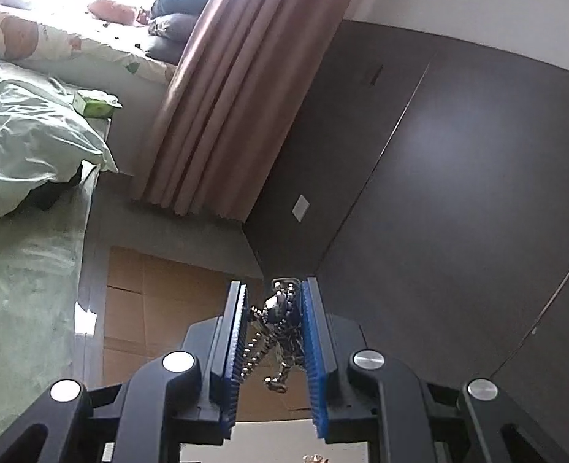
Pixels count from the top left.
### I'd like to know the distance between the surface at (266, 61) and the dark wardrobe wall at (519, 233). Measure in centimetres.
118.9 centimetres.

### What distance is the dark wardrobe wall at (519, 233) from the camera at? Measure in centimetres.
74.7 centimetres.

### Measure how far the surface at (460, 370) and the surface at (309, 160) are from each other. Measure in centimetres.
105.7 centimetres.

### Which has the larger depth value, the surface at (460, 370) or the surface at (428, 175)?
The surface at (428, 175).

